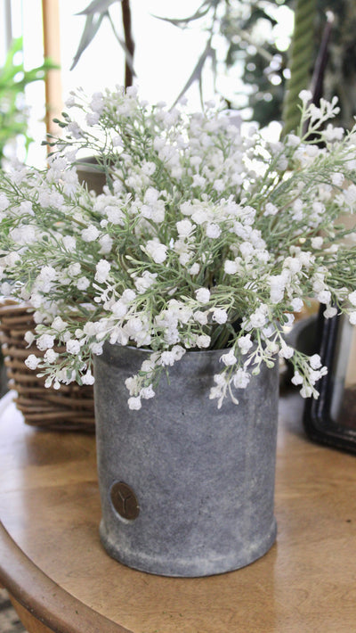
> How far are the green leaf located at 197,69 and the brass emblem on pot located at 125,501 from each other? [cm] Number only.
42.6
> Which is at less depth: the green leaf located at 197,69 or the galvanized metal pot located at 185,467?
galvanized metal pot
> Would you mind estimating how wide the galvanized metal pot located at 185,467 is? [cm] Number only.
14.3
